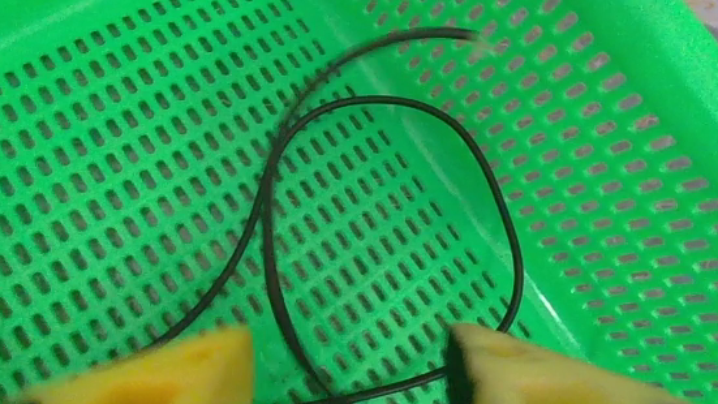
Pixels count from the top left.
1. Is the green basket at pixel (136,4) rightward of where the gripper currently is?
No.
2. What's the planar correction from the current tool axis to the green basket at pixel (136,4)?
3.3 in left, 1.6 in up.
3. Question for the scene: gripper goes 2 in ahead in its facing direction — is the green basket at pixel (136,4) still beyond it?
Yes.
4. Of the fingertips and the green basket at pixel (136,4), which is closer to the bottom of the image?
The fingertips.
